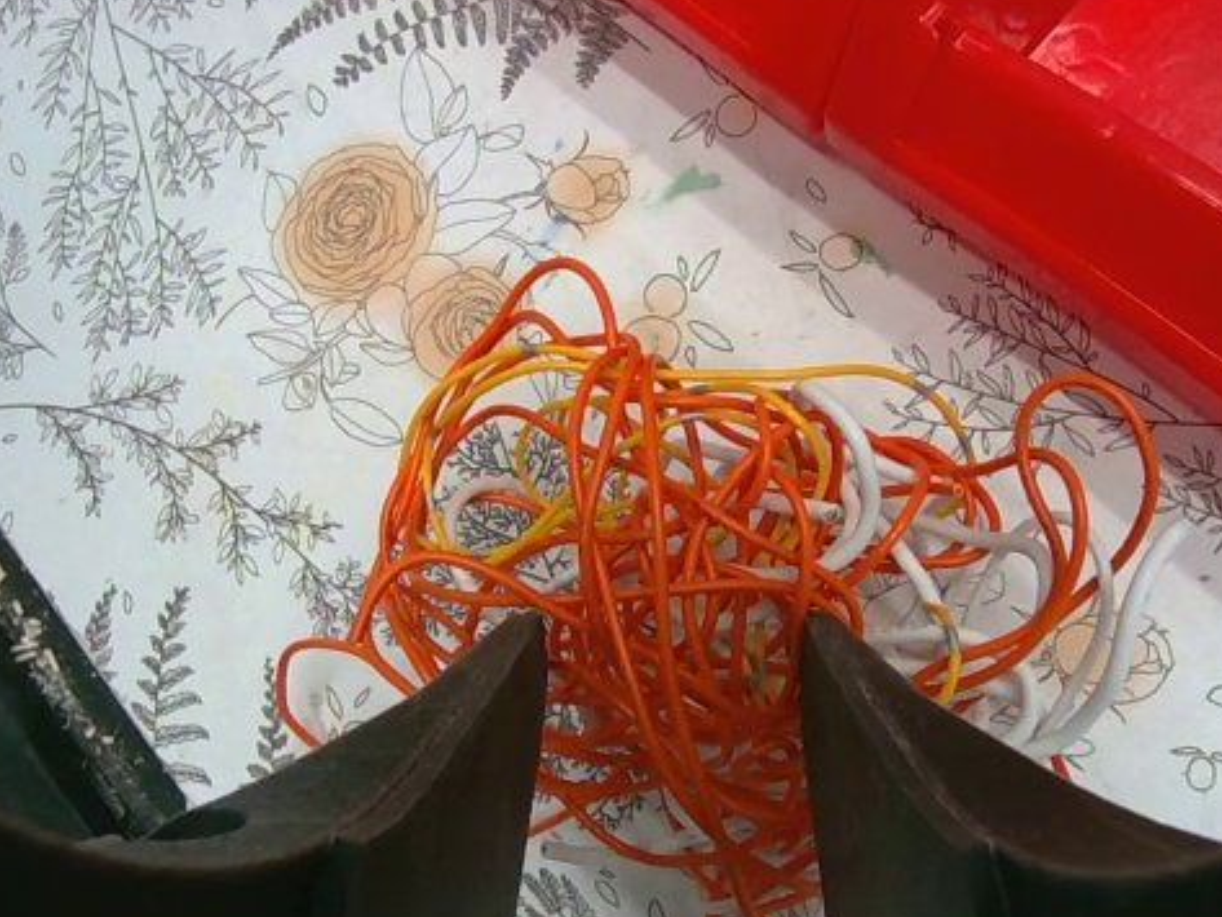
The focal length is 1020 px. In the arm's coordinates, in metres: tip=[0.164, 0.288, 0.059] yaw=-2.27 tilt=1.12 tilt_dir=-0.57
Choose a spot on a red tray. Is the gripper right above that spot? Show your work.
Red tray: at (1210, 99)
Where the gripper would land: (670, 640)
Error right in the image ≈ 0.091 m
Error up in the image ≈ 0.101 m
Image right, in the arm's axes = (cos(yaw), sin(yaw)) = (cos(-2.27), sin(-2.27)) = (-0.644, -0.765)
Image up, in the arm's axes = (-sin(yaw), cos(yaw)) = (0.765, -0.644)
Move = error right * image right + error up * image up = 0.091 * (-0.644, -0.765) + 0.101 * (0.765, -0.644) = (0.019, -0.135) m
New position = tip + move = (0.164, 0.288) + (0.019, -0.135) = (0.183, 0.153) m
Distance to move = sqrt(0.019^2 + (-0.135)^2) = 0.136 m
Lined up (within 0.02 m)? 0.136 >= 0.02, so no
